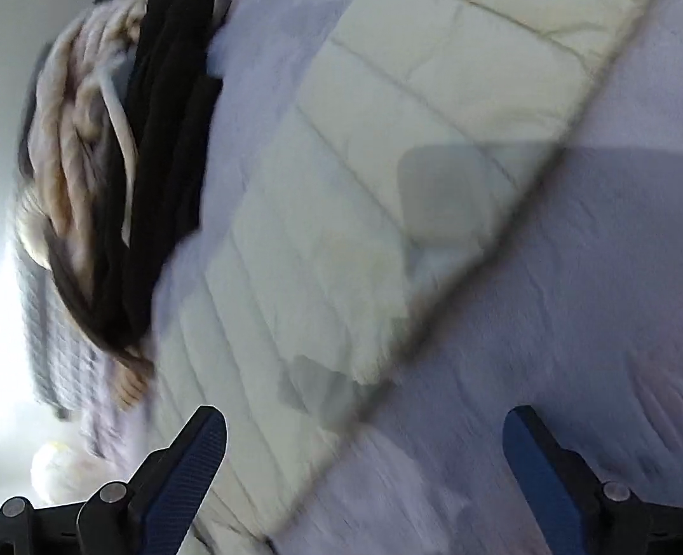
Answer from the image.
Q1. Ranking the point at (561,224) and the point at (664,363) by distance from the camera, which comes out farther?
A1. point at (561,224)

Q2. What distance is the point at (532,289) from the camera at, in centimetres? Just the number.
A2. 9.0

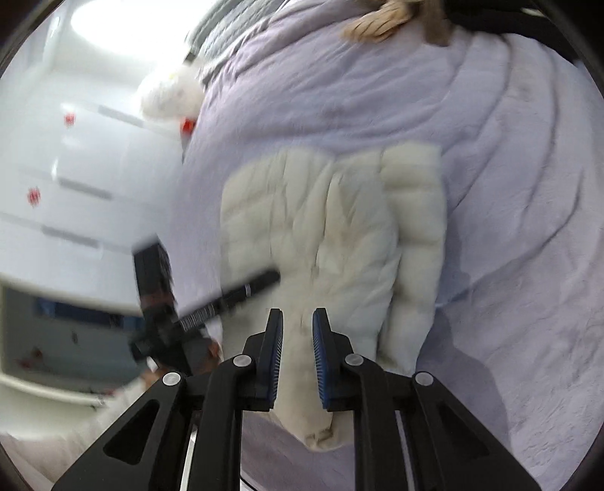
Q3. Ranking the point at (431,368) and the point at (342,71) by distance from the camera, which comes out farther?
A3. point at (342,71)

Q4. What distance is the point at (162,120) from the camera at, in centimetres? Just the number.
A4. 137.5

